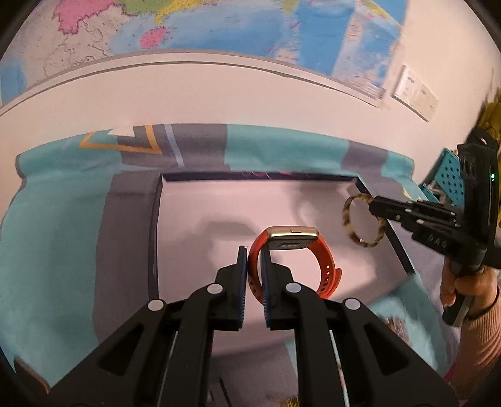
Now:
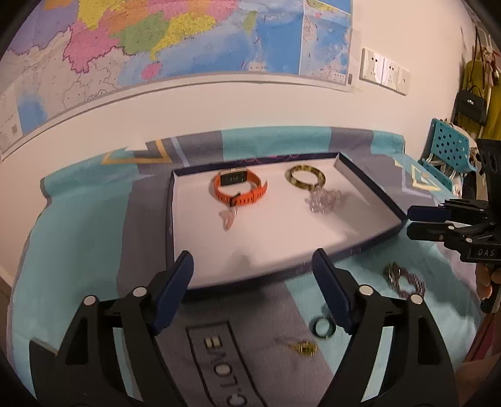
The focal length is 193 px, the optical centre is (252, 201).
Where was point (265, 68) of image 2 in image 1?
[295, 60]
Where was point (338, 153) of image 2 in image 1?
[355, 178]
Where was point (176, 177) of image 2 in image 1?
[165, 182]
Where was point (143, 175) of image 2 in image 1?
[127, 166]
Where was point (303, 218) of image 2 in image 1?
[310, 260]
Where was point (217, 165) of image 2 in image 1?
[217, 174]
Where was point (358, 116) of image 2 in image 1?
[379, 134]
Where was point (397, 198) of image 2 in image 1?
[403, 238]
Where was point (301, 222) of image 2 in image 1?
[307, 265]
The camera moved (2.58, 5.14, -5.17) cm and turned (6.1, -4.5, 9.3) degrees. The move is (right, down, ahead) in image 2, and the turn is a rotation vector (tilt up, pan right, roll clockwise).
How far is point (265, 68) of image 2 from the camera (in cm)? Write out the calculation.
In image 1: (295, 60)
Lens distortion: too large to triangulate
Depth by eye ~ 29.3 cm
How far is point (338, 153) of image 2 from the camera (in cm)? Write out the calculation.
In image 1: (355, 178)
Lens distortion: too large to triangulate
Depth by eye ~ 33.1 cm
